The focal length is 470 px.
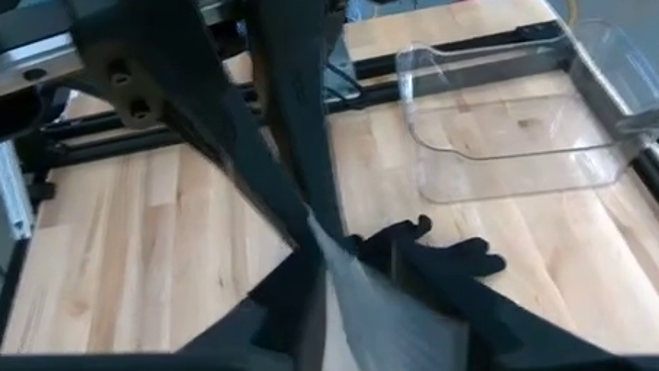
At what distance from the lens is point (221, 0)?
0.130 m

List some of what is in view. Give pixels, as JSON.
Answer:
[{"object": "clear plastic tray", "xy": [528, 115]}]

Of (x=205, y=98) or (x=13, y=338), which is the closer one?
(x=205, y=98)

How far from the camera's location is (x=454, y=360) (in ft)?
0.233

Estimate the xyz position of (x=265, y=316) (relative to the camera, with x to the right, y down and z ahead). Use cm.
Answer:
(-0.9, 1.9, 6.8)

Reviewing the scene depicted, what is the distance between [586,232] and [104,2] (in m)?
0.521

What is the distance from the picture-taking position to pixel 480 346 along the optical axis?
0.203ft

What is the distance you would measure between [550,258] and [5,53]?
50.0cm

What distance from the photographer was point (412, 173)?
57.3cm

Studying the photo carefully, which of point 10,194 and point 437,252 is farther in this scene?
point 10,194

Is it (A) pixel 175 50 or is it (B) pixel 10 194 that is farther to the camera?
(B) pixel 10 194

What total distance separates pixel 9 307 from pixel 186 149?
27.8 cm

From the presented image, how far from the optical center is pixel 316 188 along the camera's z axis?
0.398 feet

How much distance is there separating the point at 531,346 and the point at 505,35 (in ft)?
2.270

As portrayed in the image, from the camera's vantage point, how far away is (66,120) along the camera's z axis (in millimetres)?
677

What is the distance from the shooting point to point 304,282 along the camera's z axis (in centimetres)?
8.0

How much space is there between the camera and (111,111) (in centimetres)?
67.0

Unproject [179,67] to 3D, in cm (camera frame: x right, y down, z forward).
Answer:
(-3.6, -2.8, 11.2)
